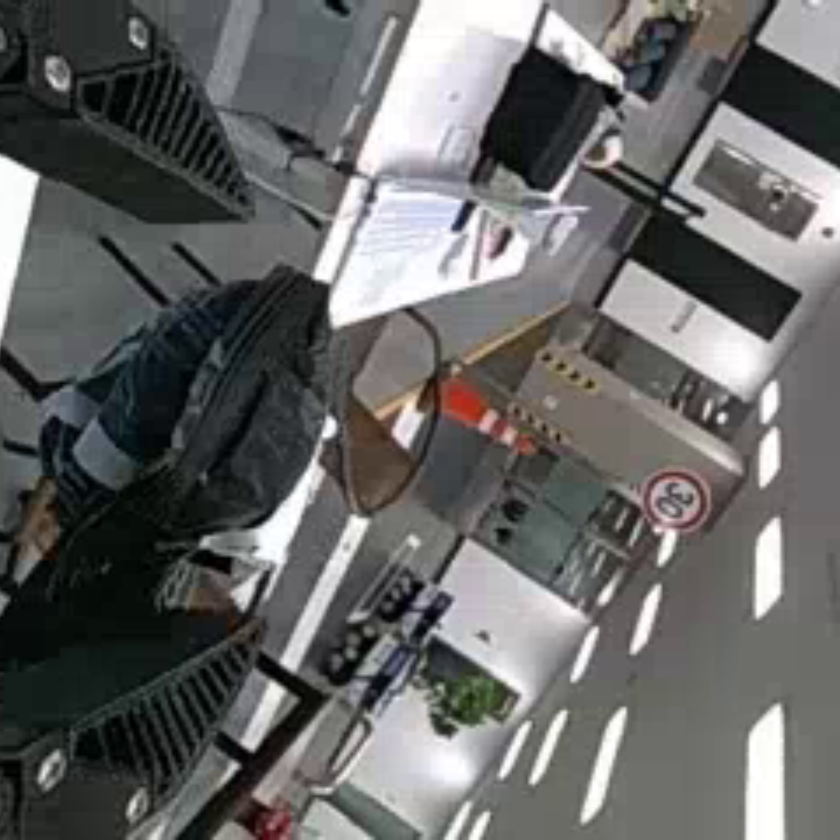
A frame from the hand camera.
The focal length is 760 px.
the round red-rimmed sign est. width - 0.41 metres
